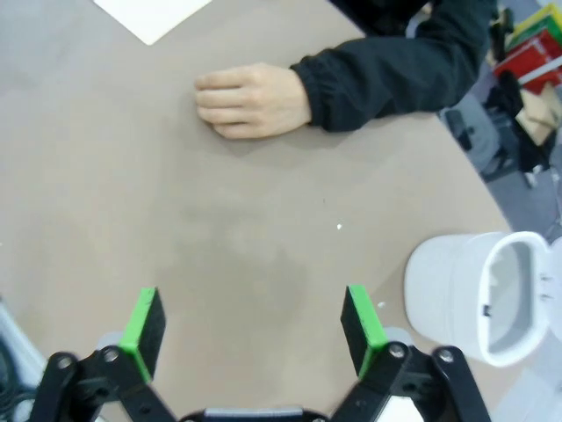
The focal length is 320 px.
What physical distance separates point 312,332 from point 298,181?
6.75 inches

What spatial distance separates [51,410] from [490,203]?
0.515m

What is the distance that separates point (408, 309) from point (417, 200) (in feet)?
0.447

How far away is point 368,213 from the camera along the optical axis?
1.202 feet

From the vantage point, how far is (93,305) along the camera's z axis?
0.306m

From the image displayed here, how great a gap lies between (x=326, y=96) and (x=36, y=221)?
359mm

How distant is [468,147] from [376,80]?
838mm

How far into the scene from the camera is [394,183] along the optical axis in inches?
14.76

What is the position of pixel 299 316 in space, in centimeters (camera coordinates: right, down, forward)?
(1.9, 10.9, 34.5)

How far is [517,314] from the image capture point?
0.298 m

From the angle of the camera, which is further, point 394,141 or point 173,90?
point 394,141

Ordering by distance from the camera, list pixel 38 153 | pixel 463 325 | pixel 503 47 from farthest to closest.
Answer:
pixel 503 47 > pixel 38 153 > pixel 463 325

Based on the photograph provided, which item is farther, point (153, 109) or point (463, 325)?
point (153, 109)

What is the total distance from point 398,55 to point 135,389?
1.259 ft

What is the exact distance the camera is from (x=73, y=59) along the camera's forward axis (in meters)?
0.314

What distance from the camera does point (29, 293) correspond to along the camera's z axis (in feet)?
0.953

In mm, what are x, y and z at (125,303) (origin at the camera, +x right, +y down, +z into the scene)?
(-172, 93, 313)

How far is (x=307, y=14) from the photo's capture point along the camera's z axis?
1.223 ft

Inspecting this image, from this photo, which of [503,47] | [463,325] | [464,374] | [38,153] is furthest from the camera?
[503,47]

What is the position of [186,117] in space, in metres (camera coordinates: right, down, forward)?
(-0.107, -0.114, 0.337)

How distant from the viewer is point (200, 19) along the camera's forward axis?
0.346 metres

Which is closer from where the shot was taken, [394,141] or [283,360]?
[283,360]

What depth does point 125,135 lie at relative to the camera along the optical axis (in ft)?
1.061
